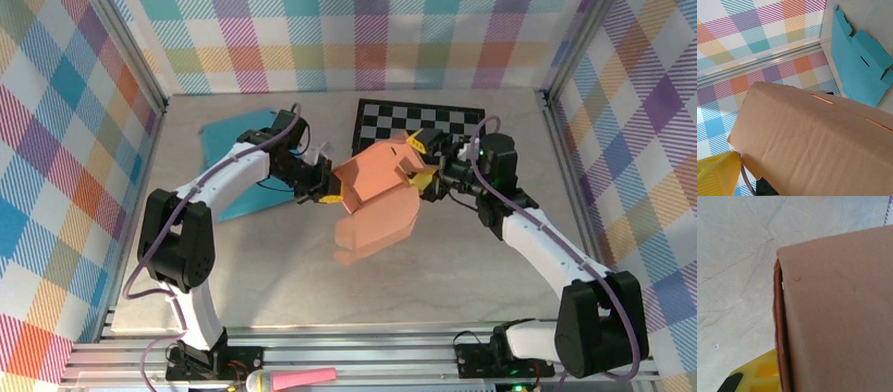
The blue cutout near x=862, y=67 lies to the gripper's right.
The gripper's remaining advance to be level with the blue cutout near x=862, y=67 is 35.5 cm.
